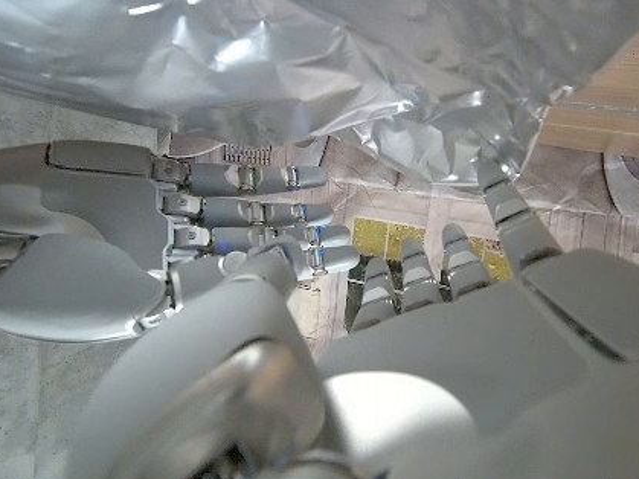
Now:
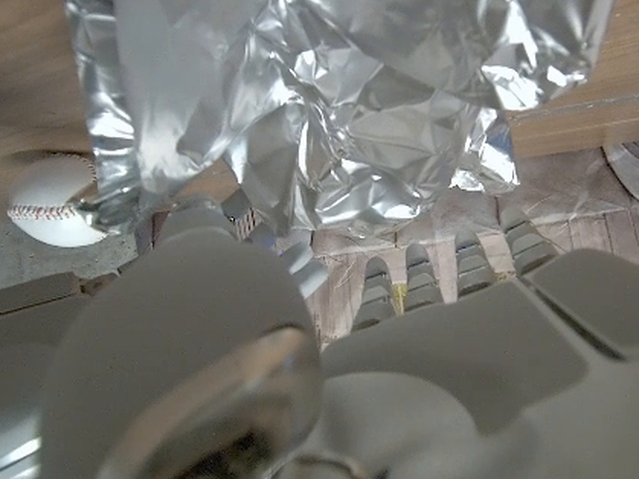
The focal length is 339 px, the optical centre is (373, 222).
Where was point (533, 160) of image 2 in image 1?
[539, 147]
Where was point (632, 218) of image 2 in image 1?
[606, 224]
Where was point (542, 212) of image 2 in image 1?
[531, 196]
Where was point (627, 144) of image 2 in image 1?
[626, 157]
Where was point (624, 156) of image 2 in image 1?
[619, 167]
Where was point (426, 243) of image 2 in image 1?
[422, 194]
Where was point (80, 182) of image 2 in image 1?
hidden
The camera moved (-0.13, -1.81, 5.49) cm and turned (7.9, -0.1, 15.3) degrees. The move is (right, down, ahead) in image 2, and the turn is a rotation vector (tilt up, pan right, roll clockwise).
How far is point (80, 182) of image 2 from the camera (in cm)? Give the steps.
In image 1: hidden, so can't triangulate
Estimated depth ≈ 27.1 cm
